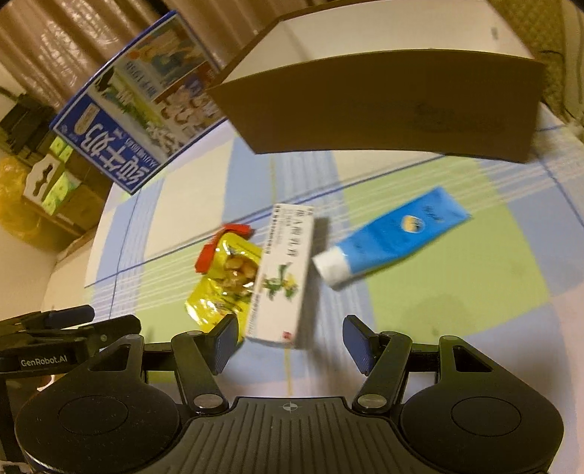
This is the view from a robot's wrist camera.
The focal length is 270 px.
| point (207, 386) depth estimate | 6.1 cm |
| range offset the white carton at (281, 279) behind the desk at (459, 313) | 4.6 cm |
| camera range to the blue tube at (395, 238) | 22.2 cm |
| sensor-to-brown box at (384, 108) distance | 23.2 cm |
